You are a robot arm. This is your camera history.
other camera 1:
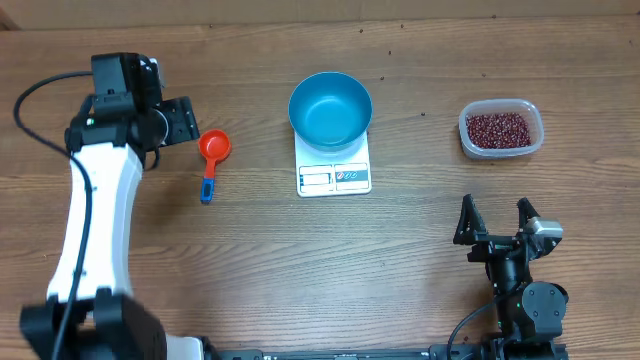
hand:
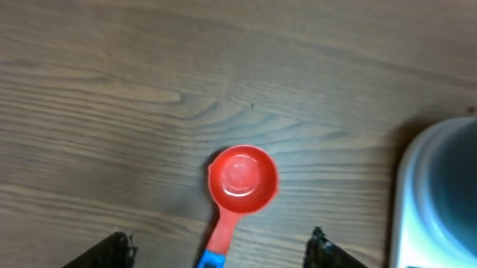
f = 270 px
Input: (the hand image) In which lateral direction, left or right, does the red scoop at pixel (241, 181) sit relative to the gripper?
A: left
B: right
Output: B
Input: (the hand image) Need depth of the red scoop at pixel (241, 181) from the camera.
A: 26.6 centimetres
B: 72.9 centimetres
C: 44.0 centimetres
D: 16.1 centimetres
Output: A
